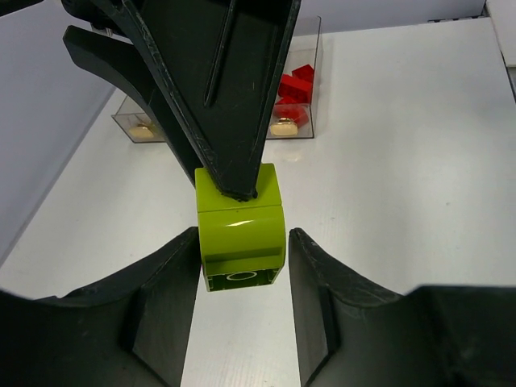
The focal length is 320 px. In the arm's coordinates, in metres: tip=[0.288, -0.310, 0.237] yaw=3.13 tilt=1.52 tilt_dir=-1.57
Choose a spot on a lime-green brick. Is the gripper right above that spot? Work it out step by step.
Lime-green brick: pixel (240, 233)
Going straight down, the gripper lands at: (243, 234)
Offset right in the picture ≈ 0.008 m
Offset up in the picture ≈ -0.017 m
Picture right, in the arm's axes = (cos(yaw), sin(yaw)) = (cos(3.13), sin(3.13)) = (-1.000, 0.012)
Picture up, in the arm's axes = (-sin(yaw), cos(yaw)) = (-0.012, -1.000)
Move = offset right * picture right + offset up * picture up = 0.008 * (-1.000, 0.012) + (-0.017) * (-0.012, -1.000) = (-0.008, 0.017) m
Goal = tip + move = (0.288, -0.310) + (-0.008, 0.017) = (0.280, -0.293) m
Distance to move = sqrt((-0.008)^2 + 0.017^2) = 0.019 m
Lined up (within 0.02 m)? 0.019 < 0.02, so yes
